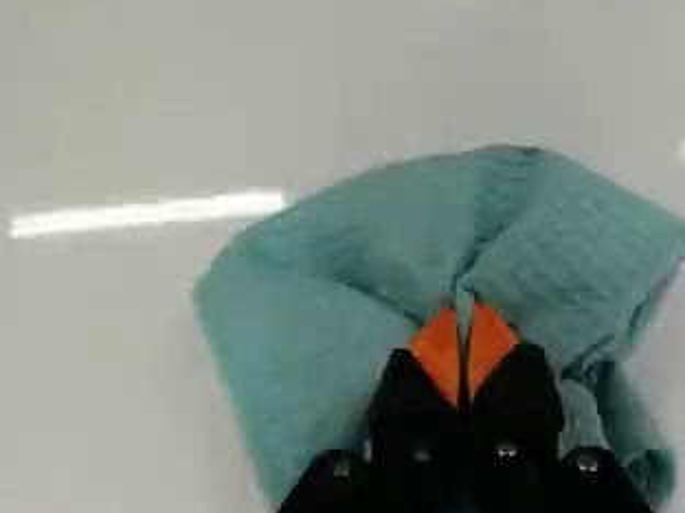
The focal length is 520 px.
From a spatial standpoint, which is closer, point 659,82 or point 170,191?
point 659,82

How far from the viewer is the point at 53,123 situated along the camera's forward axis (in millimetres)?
305

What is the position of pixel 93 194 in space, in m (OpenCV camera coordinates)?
(-0.118, -0.031, 0.286)

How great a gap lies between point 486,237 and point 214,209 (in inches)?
5.33

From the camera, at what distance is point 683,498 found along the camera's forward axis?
0.567 ft

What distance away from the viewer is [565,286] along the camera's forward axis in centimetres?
17.6

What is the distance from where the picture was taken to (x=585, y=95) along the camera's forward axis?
22.4 cm

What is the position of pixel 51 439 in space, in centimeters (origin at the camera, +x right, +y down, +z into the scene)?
(-12.0, 7.8, 25.6)

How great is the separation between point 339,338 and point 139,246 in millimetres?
124

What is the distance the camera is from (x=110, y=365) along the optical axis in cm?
25.8

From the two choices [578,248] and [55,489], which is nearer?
[578,248]

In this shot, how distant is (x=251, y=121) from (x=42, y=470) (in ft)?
0.578

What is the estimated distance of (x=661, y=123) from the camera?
210 millimetres

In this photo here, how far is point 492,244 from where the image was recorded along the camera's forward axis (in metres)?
0.186

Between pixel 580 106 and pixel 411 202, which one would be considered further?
pixel 580 106

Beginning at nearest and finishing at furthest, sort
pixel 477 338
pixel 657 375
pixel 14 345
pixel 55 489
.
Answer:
pixel 477 338 → pixel 657 375 → pixel 55 489 → pixel 14 345

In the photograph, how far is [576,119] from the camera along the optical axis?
0.223 m

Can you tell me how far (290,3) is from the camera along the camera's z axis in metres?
0.285

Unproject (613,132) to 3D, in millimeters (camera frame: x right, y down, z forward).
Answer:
(121, -56, 216)

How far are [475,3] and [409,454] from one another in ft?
0.734

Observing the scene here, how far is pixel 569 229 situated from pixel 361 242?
0.078 meters

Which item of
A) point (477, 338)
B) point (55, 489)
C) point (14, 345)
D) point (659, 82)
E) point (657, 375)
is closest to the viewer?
point (477, 338)

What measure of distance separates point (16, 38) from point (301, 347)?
0.858 ft
